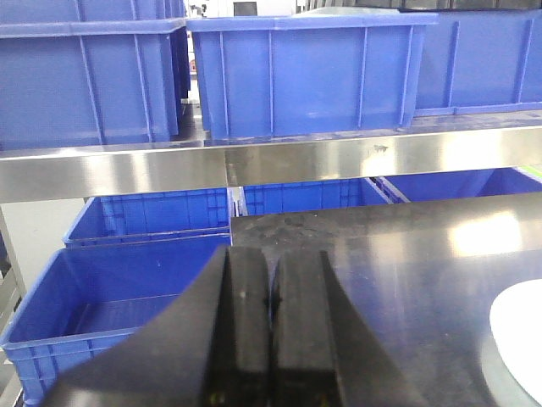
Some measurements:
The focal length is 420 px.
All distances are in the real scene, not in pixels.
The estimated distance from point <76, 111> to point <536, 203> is 655mm.
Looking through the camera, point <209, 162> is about 548mm away.
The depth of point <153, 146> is 562mm.
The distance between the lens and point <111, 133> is 593mm.
